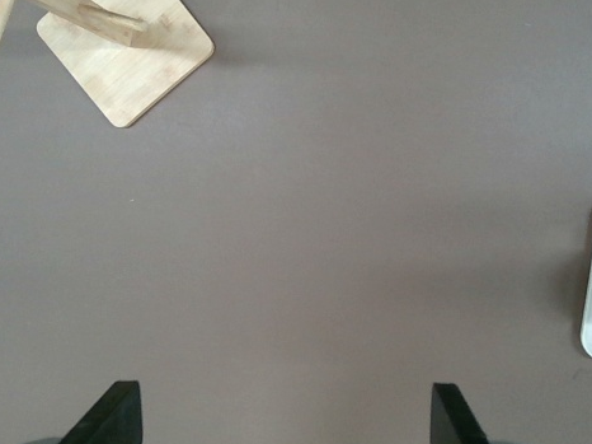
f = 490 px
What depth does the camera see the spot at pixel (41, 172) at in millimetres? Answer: 648 millimetres
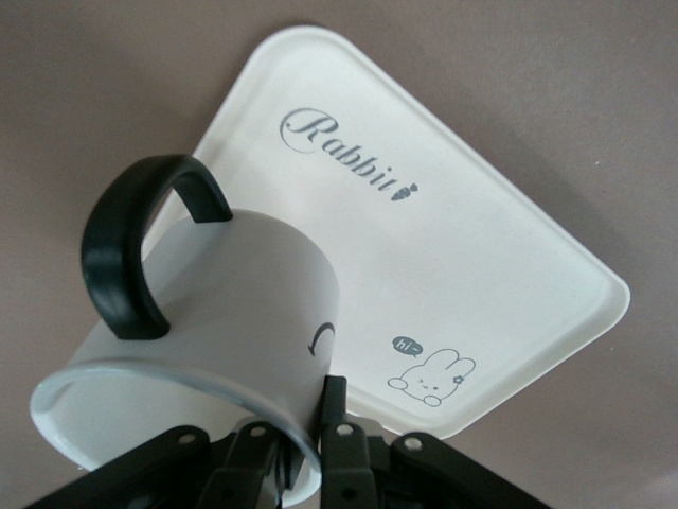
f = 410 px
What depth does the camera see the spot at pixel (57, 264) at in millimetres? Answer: 272 millimetres
